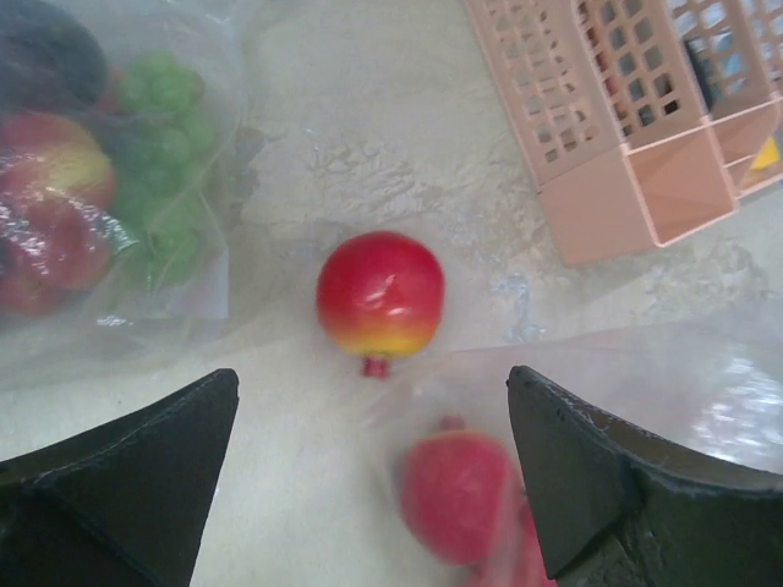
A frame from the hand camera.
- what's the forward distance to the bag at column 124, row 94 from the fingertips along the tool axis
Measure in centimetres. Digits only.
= 15.3
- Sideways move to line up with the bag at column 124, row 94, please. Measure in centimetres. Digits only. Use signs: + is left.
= 12.7
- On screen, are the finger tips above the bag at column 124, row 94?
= no
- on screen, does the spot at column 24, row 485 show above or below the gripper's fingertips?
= below
